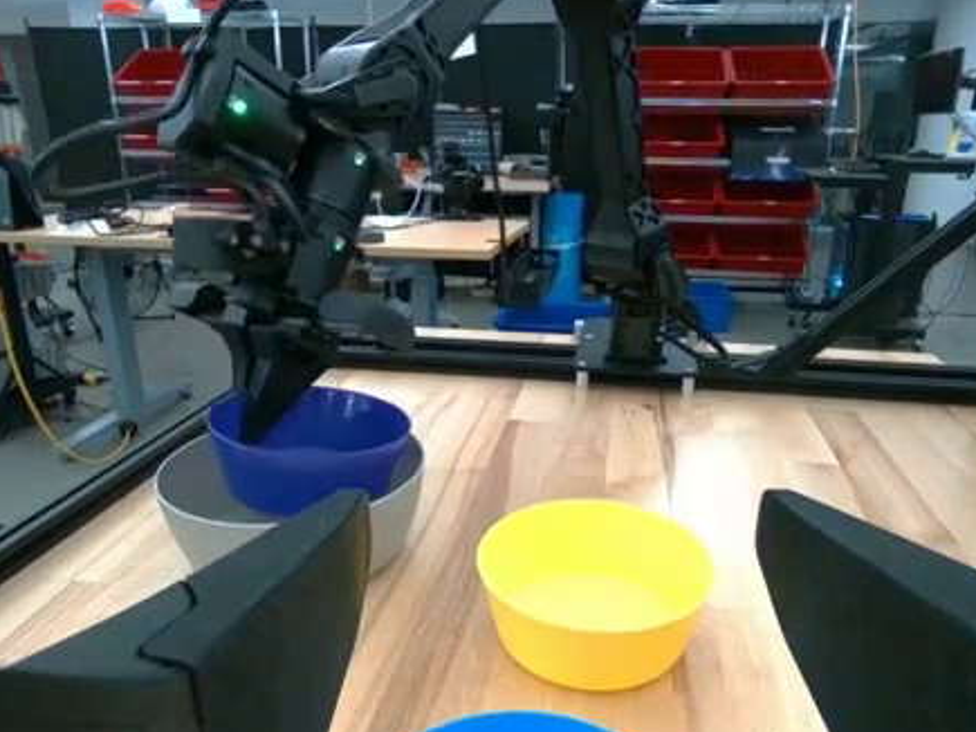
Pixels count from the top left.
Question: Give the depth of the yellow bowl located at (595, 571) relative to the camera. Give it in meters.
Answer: Maybe 0.418 meters.

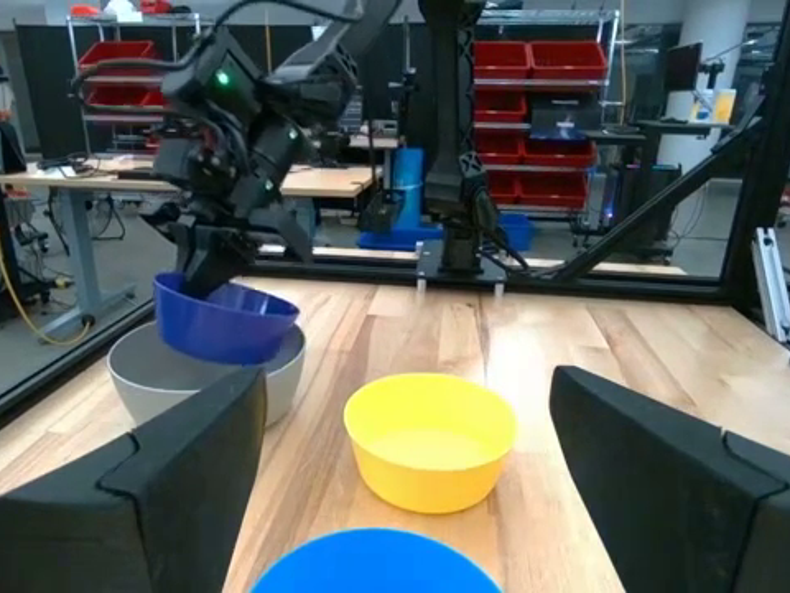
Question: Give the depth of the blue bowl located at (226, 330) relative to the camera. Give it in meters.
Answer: Maybe 0.392 meters.

